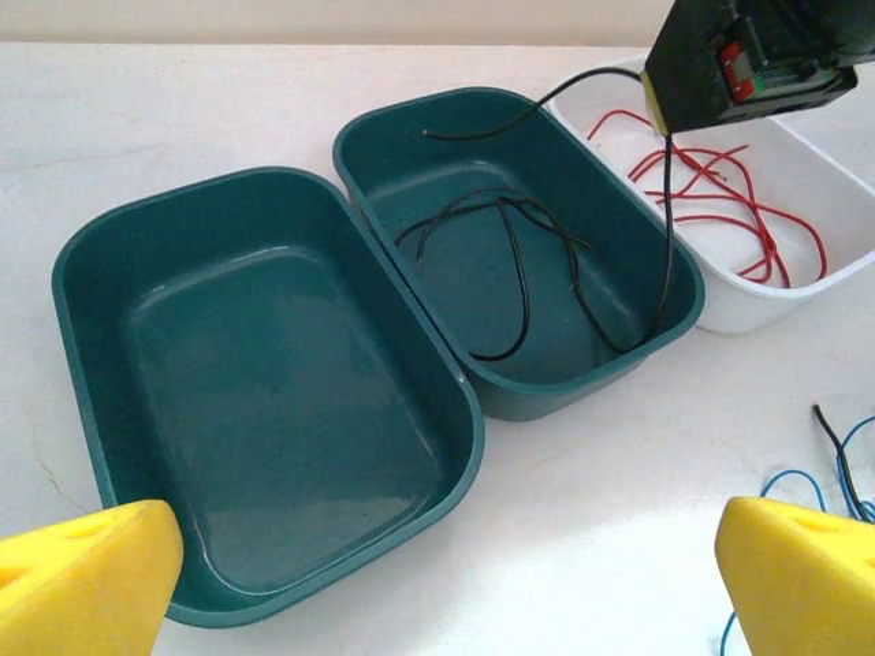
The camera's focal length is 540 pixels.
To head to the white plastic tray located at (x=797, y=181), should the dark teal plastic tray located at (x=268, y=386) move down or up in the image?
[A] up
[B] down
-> [A] up
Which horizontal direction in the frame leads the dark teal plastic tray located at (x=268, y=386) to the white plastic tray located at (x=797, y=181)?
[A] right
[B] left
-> [A] right
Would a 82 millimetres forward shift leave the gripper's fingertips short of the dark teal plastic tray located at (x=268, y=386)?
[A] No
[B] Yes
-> [B] Yes
